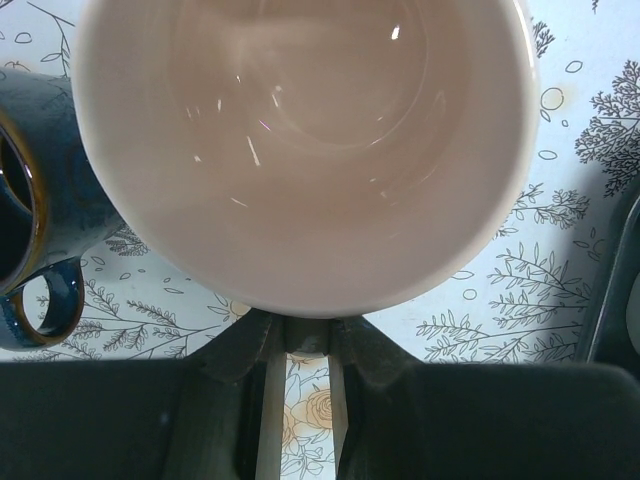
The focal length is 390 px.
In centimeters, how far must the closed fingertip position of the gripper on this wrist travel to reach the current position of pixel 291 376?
7.3

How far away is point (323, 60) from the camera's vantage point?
0.460 ft

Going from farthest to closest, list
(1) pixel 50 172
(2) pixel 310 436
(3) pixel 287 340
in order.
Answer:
(2) pixel 310 436 → (3) pixel 287 340 → (1) pixel 50 172

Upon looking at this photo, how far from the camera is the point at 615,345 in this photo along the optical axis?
0.188 metres

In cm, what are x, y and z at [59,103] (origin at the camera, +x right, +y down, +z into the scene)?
(-7.3, -4.1, 11.2)

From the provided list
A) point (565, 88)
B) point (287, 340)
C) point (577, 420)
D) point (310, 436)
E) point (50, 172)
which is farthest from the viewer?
point (310, 436)

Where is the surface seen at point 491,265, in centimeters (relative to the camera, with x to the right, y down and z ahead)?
(8.3, 1.0, 18.1)

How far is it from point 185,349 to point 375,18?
0.556 feet

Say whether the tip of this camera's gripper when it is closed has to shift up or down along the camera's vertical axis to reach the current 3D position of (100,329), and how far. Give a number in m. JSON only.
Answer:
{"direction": "down", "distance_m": 0.025}

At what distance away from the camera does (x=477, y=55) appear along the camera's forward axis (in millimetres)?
98

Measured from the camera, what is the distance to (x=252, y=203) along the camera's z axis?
0.398 feet

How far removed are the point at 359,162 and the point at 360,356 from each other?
78mm

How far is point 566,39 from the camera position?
152 millimetres

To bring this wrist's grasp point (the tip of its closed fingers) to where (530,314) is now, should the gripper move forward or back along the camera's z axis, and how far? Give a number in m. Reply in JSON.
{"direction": "forward", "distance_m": 0.038}

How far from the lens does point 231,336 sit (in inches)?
3.60

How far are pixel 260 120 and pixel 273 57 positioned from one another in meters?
0.023

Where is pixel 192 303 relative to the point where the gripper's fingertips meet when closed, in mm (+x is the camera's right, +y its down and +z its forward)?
(-57, 11, 41)

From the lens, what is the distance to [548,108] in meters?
0.160

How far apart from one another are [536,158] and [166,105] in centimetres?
14.8

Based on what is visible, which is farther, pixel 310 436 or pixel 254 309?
pixel 310 436

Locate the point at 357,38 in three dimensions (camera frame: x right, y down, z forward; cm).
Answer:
(1.6, -7.2, 13.7)

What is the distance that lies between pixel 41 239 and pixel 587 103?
0.200 meters

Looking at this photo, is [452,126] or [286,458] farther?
[286,458]

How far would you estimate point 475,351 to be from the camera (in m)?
0.195

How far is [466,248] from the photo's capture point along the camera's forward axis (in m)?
0.090

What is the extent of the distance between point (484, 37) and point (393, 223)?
0.051 m

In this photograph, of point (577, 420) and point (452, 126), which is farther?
point (452, 126)
